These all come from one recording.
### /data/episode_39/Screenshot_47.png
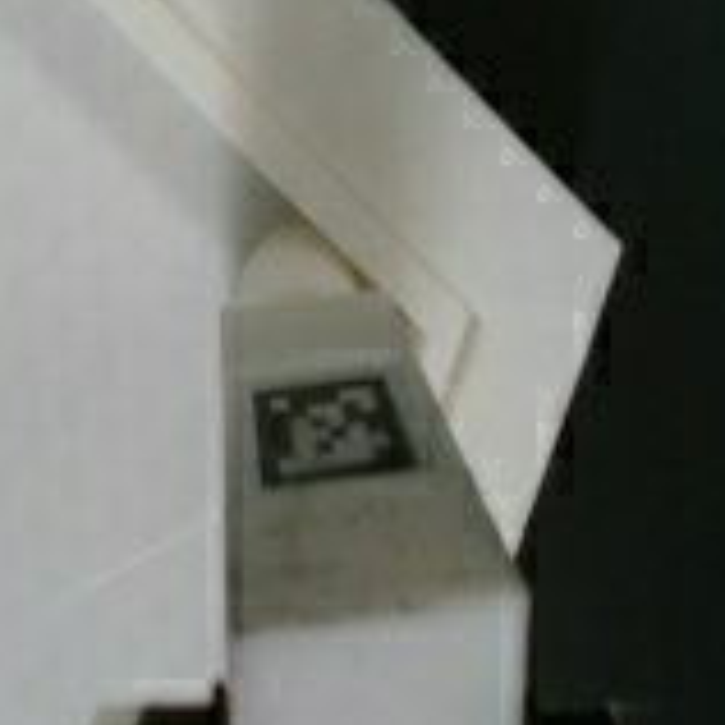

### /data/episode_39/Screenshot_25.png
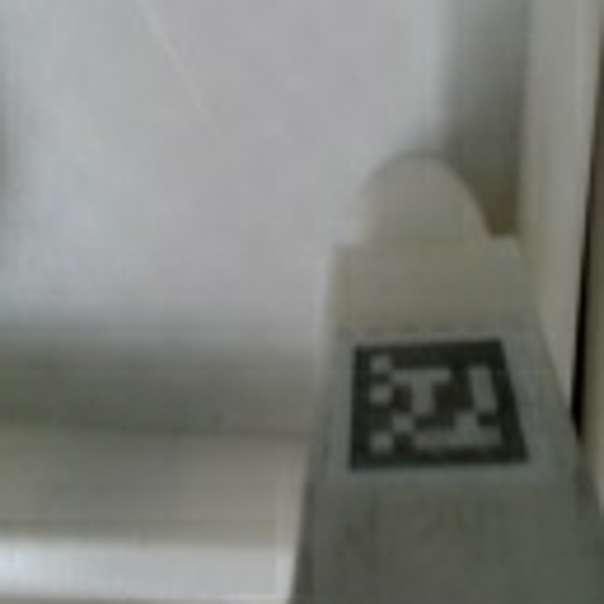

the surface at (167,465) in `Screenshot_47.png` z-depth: 0.17m
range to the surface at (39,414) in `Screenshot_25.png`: 0.16m
